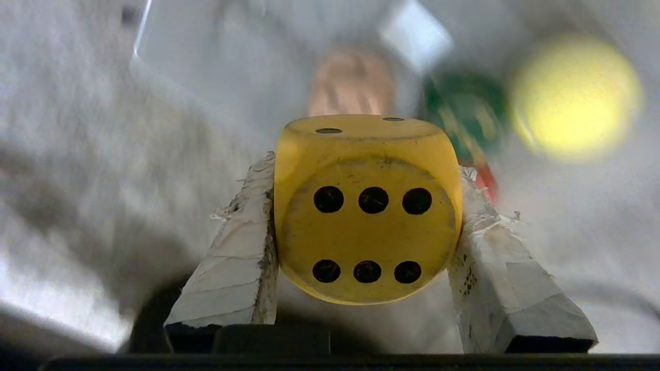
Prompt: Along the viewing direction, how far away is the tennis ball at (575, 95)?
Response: Roughly 17.5 cm.

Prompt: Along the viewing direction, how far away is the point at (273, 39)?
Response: Roughly 23.6 cm.

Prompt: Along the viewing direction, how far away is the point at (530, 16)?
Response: Roughly 20.2 cm.

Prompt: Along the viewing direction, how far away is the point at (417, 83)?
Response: Roughly 23.7 cm.

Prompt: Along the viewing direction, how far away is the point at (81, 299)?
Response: Roughly 55.1 cm.

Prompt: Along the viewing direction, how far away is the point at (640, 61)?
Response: Roughly 18.9 cm.

